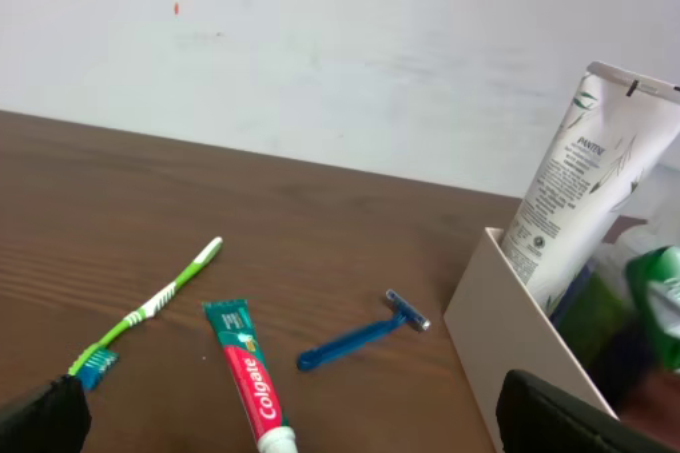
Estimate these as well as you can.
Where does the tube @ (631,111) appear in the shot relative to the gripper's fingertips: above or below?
Above
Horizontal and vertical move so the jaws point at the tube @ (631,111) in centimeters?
19 cm to the right, 3 cm up
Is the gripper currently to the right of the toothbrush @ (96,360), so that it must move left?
Yep
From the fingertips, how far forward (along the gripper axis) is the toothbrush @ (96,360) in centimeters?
14 cm
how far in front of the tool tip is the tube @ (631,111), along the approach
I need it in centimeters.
17 cm
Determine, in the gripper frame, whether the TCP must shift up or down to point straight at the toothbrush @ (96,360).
Down
